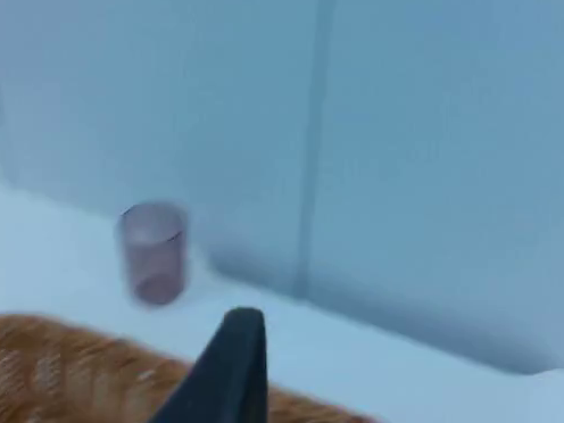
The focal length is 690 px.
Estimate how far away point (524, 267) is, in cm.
67.0
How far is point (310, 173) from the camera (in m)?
0.711
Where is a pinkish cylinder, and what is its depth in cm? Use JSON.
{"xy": [152, 254], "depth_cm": 70.5}
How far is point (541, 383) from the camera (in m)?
0.710
